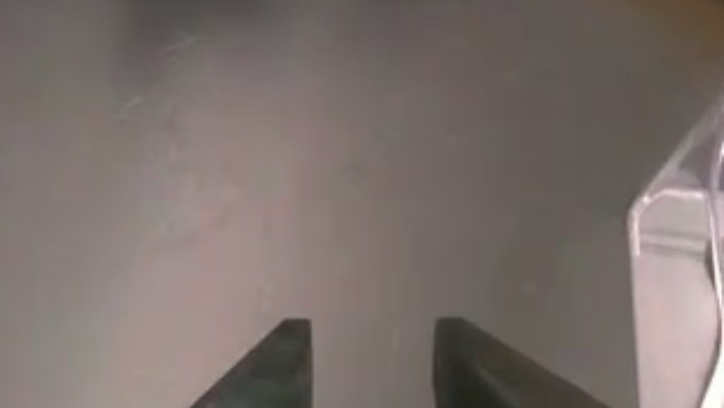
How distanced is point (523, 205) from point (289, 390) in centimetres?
31.3

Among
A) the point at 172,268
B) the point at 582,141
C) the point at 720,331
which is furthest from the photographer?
the point at 582,141

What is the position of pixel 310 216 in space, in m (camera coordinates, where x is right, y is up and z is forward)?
(-0.025, -0.006, 0.359)

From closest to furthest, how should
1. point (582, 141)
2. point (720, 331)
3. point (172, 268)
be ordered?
point (172, 268) → point (720, 331) → point (582, 141)

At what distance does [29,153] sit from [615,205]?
0.943 feet

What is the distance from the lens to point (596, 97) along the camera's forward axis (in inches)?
16.38

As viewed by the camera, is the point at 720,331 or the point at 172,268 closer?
the point at 172,268

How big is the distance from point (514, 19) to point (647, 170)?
109 millimetres

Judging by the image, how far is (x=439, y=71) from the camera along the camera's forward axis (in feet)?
1.338

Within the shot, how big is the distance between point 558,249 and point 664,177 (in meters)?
0.075

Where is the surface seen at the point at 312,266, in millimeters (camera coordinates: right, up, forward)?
(-23, -29, 348)

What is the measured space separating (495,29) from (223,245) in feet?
0.641

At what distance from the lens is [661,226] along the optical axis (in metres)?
0.387

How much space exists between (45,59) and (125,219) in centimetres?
10.0

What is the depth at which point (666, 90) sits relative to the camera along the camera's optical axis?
0.426 meters

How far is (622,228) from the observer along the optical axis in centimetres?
38.3

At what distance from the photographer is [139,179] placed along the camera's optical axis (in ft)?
1.159

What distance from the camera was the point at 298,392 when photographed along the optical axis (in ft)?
0.267

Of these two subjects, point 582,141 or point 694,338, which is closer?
point 694,338

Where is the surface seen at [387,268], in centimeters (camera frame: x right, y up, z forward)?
(1.1, -3.0, 35.4)

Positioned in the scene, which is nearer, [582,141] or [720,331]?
[720,331]

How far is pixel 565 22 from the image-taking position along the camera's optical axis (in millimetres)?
436

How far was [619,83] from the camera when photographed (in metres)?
0.422
